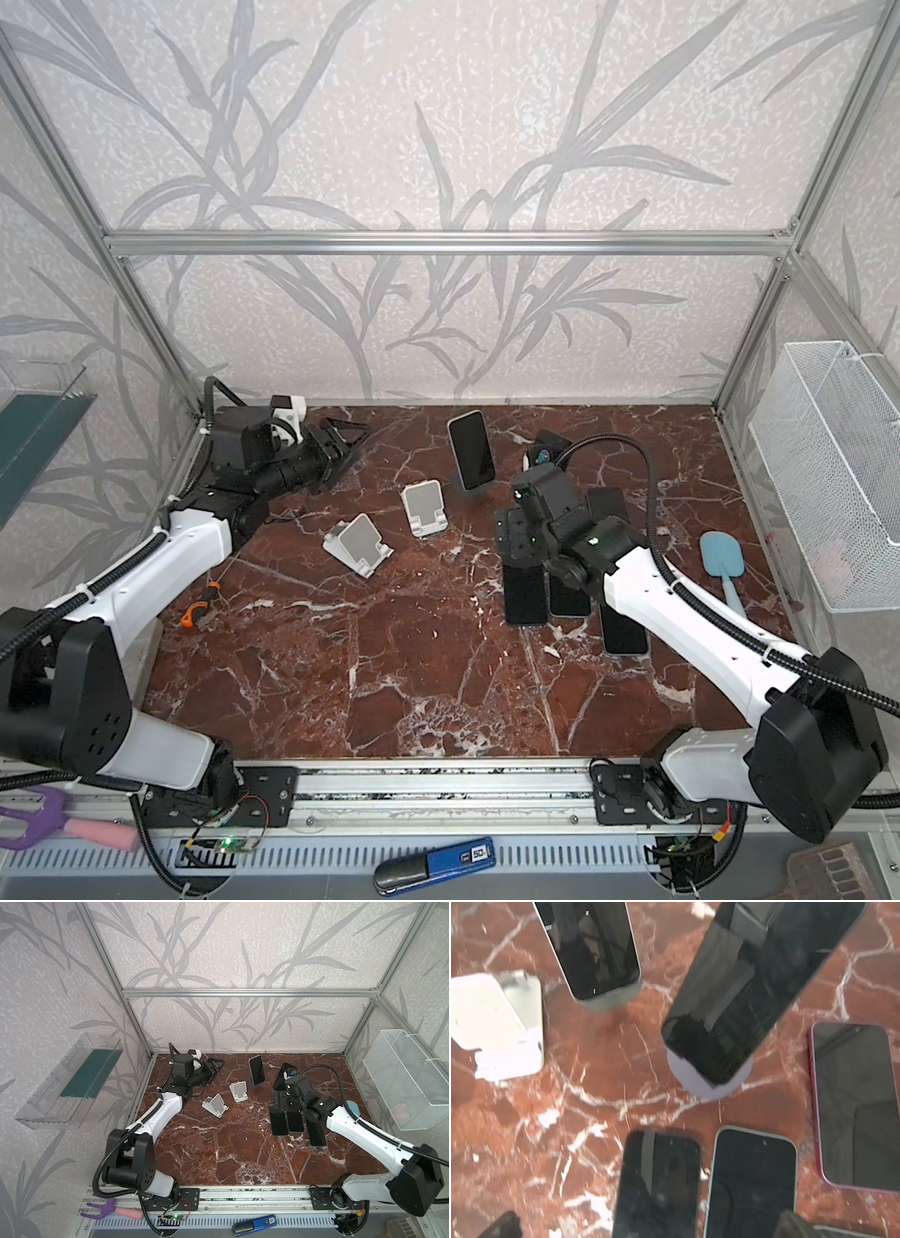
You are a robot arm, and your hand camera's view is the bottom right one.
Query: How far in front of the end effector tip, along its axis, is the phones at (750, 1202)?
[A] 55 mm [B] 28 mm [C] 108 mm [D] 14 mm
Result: C
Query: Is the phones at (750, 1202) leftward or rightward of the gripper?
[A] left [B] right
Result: B
